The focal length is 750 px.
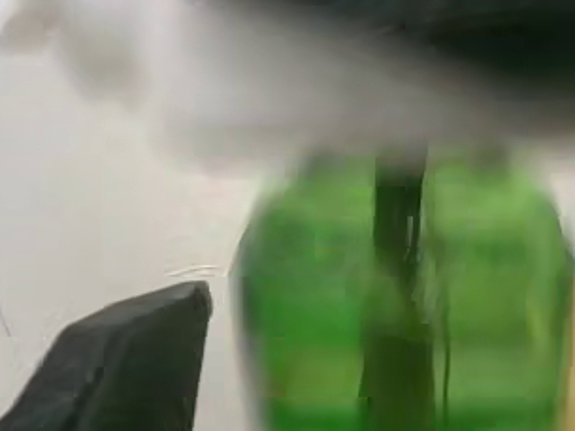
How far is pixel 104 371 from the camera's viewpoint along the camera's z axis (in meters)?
0.07

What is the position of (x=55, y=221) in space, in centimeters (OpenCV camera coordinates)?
(-5.9, 0.2, 20.5)

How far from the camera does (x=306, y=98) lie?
7.2 centimetres

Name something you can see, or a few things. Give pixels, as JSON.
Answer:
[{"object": "liquid bottle", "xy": [406, 315]}]

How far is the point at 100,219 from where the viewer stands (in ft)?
0.70

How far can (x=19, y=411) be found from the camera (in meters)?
0.07

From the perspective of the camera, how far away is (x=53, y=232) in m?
0.21

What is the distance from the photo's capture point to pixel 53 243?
20.6cm

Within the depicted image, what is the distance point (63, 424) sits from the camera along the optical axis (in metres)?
0.07

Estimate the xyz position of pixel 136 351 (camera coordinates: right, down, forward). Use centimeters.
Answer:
(-1.5, 1.4, 8.1)

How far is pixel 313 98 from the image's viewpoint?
7.1 cm
